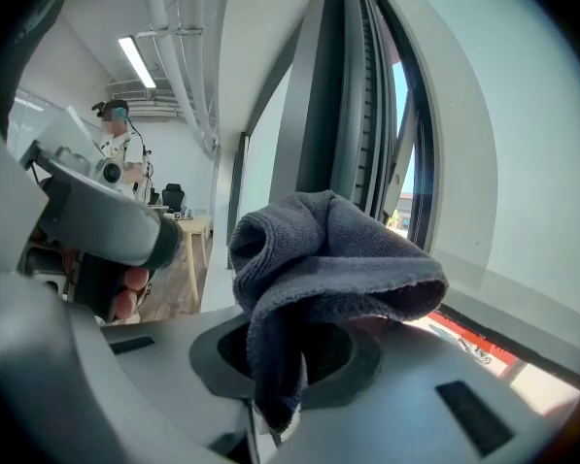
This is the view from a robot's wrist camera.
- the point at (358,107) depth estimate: 9.0 cm
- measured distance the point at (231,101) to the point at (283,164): 123.7 cm
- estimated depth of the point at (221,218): 215.5 cm
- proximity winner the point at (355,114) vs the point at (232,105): the point at (355,114)
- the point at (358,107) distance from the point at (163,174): 335.3 cm
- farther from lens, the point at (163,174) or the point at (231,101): the point at (163,174)
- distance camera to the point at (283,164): 14.8 cm
